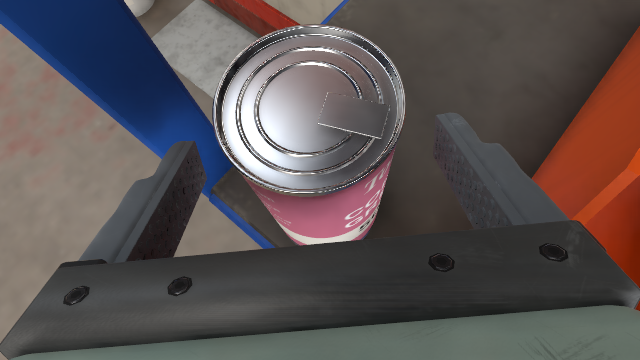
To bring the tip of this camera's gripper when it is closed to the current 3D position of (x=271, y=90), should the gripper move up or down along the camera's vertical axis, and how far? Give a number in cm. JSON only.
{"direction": "up", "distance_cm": 2.0}

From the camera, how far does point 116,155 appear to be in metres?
1.275

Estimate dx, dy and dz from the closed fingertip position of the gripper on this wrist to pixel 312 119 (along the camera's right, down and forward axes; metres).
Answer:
(-0.001, -0.008, -0.025)

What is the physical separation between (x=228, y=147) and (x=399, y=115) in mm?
63

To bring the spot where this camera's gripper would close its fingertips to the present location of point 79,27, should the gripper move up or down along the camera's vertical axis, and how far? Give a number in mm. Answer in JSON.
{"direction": "up", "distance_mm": 38}

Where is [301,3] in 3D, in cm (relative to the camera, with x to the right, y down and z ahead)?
(-5.3, -50.3, 106.3)

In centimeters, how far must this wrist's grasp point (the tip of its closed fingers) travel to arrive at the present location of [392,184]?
11.1

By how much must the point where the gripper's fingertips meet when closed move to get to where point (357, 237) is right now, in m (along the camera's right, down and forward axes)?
(0.025, 0.049, 0.065)

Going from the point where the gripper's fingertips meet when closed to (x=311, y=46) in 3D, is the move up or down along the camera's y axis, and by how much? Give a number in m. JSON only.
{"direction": "up", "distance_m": 0.039}

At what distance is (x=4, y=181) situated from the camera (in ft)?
4.170

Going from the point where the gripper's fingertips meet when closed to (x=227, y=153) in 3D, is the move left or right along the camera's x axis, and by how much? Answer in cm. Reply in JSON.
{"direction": "left", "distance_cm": 3.1}

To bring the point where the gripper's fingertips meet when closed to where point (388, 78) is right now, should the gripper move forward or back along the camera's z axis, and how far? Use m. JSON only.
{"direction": "back", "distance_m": 0.021}

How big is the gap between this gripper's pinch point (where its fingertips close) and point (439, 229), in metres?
0.125

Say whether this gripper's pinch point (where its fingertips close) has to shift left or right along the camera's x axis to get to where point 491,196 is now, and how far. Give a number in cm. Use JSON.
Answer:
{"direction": "right", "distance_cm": 5.1}

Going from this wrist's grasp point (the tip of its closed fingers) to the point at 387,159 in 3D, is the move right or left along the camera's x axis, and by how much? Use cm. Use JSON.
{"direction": "right", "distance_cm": 2.6}

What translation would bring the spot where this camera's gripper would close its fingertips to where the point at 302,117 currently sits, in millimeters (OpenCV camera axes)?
(-5, -9, -24)

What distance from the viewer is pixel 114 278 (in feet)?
0.250

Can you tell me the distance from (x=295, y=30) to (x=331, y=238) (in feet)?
0.349

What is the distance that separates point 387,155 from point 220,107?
0.215ft

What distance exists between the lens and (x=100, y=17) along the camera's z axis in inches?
5.19
